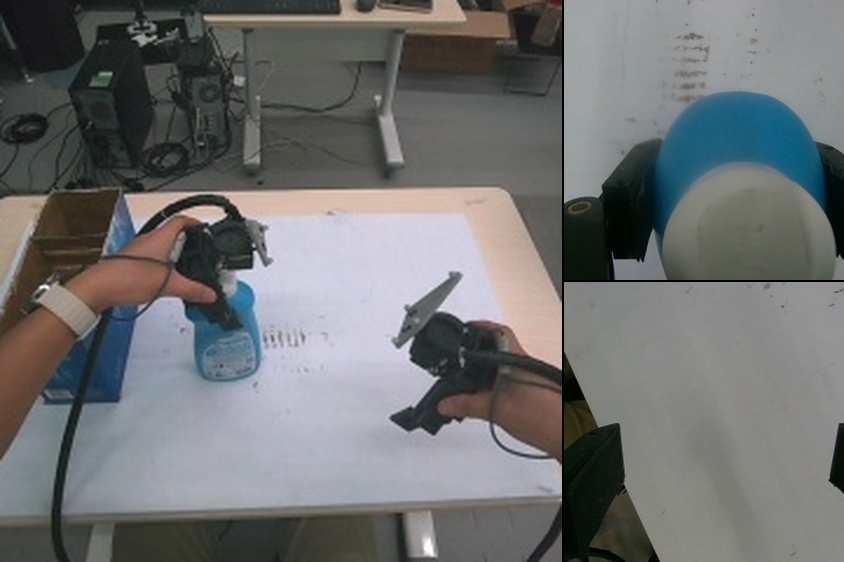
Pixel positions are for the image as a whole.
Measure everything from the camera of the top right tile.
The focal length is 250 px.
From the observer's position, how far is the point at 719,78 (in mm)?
230

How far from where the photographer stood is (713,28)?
0.748 feet

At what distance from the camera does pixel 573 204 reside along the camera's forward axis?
7.1cm

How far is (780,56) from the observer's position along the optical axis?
0.226 m

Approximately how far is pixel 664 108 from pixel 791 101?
115 millimetres

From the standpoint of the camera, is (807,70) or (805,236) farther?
(807,70)

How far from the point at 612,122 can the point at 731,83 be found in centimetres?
11.7

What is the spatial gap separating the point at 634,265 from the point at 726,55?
218mm

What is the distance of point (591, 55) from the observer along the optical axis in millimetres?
237

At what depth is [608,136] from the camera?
24.1 centimetres

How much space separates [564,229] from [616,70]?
0.201 meters

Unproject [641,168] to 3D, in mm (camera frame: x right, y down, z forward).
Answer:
(-20, 9, 83)

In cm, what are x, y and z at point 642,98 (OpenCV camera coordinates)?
(-5.7, -3.8, 23.6)

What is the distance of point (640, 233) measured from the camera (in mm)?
78

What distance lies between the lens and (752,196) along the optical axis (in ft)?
0.198

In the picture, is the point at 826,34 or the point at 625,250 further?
the point at 826,34
